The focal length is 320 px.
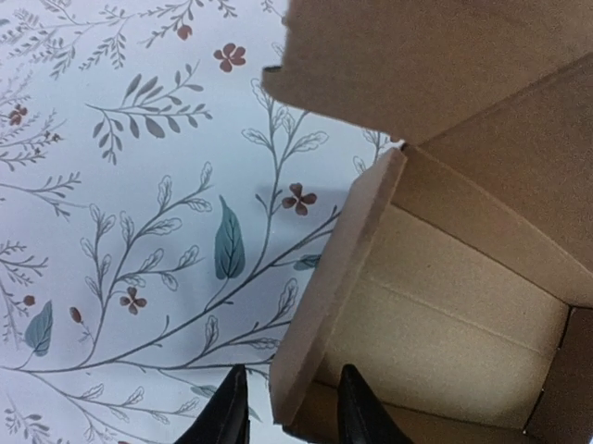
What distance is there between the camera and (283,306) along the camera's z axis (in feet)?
0.433

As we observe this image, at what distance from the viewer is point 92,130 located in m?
0.130

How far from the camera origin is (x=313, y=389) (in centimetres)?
11.6

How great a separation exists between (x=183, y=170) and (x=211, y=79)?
1.86 inches

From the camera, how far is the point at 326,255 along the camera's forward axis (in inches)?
4.89

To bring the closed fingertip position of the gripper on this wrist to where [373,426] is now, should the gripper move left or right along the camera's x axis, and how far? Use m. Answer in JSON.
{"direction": "right", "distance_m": 0.018}

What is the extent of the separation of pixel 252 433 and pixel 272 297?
0.069 metres

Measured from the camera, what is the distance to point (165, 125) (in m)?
0.134

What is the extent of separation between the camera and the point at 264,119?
140 millimetres

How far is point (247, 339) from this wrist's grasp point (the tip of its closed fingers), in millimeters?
41

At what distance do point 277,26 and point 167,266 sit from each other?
13.2 cm

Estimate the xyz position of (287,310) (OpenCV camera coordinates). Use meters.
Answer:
(-0.003, 0.040, 0.132)

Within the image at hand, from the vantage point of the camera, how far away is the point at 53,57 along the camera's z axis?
13.1 centimetres

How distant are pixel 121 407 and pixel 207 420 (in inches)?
3.75

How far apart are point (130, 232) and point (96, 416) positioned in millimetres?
98

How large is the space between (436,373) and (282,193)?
0.115 metres

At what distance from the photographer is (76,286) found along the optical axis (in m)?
0.122

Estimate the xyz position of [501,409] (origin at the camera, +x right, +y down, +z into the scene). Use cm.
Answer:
(12.1, 11.2, 13.3)

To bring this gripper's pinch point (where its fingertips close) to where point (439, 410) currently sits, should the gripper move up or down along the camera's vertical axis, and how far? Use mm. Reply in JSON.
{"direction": "down", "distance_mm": 47}

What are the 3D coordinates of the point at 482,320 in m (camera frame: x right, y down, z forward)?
(0.097, 0.053, 0.136)

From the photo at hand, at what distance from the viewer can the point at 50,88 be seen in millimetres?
129

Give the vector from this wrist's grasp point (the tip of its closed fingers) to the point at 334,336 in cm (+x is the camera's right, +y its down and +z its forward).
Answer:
(1.8, -0.1, 3.7)
